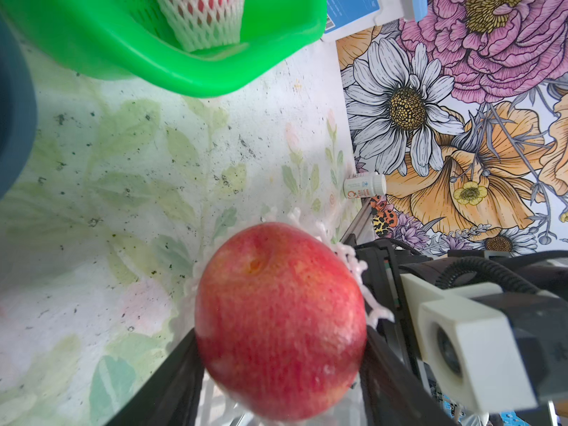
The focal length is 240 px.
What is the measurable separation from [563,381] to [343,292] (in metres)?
0.09

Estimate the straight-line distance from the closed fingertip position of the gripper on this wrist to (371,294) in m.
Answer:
0.09

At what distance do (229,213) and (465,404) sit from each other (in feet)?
0.67

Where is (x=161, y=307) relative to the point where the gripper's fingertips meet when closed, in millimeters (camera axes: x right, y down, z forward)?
(-91, 18, 82)

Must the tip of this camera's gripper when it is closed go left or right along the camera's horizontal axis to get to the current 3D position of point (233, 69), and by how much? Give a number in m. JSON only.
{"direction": "left", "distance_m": 0.026}

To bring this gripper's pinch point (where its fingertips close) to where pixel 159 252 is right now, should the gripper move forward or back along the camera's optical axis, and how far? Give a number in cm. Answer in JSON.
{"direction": "forward", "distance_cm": 8.3}

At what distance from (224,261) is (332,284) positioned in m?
0.04

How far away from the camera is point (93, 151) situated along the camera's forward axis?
0.15 m

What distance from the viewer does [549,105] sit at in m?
0.48

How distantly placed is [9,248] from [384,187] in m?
0.52

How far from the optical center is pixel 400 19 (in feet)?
1.78

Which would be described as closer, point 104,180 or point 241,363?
point 241,363

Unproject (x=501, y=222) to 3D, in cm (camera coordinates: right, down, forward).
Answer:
(53.0, 2.1, 58.2)

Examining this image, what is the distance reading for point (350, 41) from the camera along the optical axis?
607 mm

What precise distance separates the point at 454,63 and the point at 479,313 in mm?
632

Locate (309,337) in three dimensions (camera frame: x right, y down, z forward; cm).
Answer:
(0.7, 3.5, 7.2)

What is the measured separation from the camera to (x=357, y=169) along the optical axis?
707mm

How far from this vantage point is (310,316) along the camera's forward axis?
0.07 meters

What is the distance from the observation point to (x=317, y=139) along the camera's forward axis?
0.43 metres

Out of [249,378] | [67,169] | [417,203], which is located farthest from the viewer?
[417,203]

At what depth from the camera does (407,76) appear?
57.4 centimetres

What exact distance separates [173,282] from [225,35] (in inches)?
7.22

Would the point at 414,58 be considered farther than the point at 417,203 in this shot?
No

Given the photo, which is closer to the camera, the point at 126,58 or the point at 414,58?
the point at 126,58

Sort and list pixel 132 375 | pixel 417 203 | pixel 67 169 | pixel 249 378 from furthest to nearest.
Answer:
pixel 417 203, pixel 132 375, pixel 67 169, pixel 249 378

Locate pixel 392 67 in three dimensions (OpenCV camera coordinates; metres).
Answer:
(0.269, -0.339, 0.582)

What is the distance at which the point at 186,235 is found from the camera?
0.654 ft
